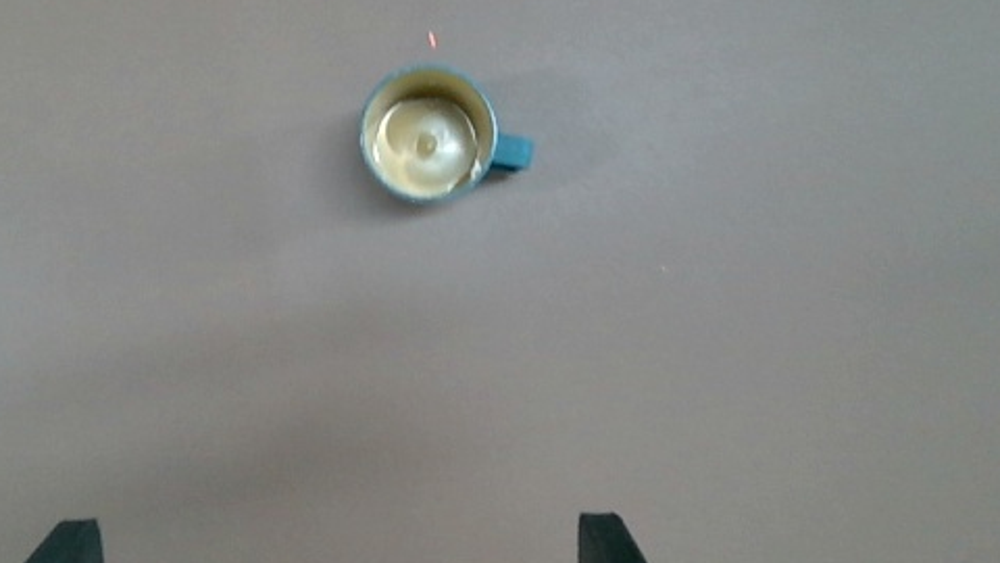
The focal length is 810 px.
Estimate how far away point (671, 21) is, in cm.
56.5
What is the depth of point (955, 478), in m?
0.561
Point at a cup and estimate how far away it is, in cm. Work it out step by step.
Position in the image: (434, 140)
Opposite edges: (381, 82), (476, 185)
Size in pixels = sqrt((476 - 381)^2 + (185 - 82)^2) = 140 px
Actual size: about 9.5 cm
Depth = focal length * actual size / size in pixels = 810 * 9.5 / 140 = 55.0 cm
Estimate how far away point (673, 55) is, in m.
0.566
